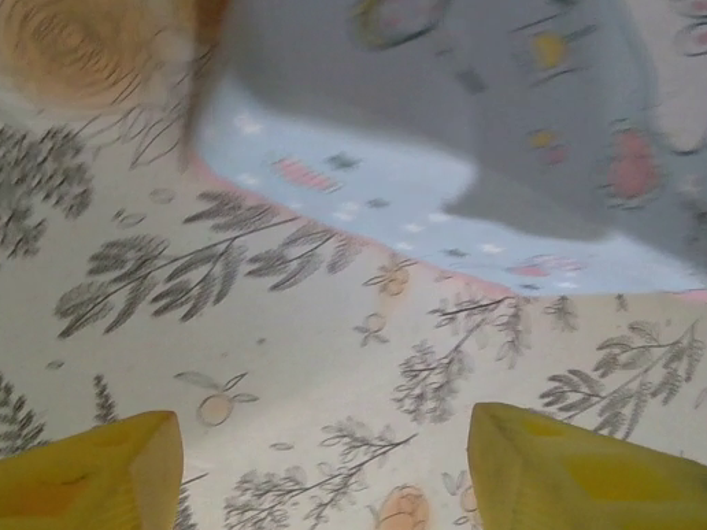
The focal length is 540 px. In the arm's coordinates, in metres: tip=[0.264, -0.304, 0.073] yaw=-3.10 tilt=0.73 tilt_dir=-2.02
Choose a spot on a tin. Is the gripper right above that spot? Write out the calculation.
Tin: pixel (488, 88)
Where the gripper would land: (246, 401)
Error right in the picture ≈ 0.022 m
Error up in the picture ≈ 0.058 m
Picture right, in the arm's axes = (cos(yaw), sin(yaw)) = (cos(-3.10), sin(-3.10)) = (-0.999, -0.042)
Picture up, in the arm's axes = (-sin(yaw), cos(yaw)) = (0.042, -0.999)
Move = error right × picture right + error up × picture up = 0.022 × (-0.999, -0.042) + 0.058 × (0.042, -0.999) = (-0.020, -0.059) m
Goal = tip + move = (0.264, -0.304) + (-0.020, -0.059) = (0.244, -0.363) m
Distance to move = √((-0.020)² + (-0.059)²) = 0.062 m
Lined up (within 0.02 m)? 0.062 ≥ 0.02, so no
